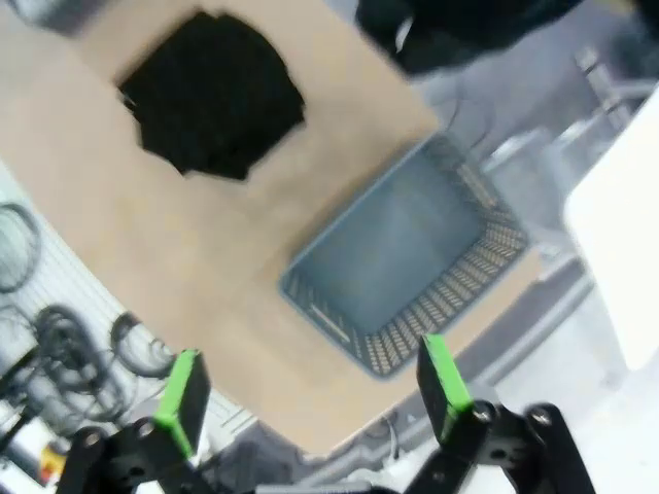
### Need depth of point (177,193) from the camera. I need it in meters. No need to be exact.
I'd say 0.55 meters.

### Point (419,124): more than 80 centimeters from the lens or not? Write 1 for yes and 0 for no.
0

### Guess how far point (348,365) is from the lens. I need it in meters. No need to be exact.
The depth is 0.65 meters.

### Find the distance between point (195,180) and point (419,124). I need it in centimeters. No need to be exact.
The distance is about 36 centimeters.

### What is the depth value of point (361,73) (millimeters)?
That's 532 millimeters.

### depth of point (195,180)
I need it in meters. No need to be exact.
I'd estimate 0.55 meters.

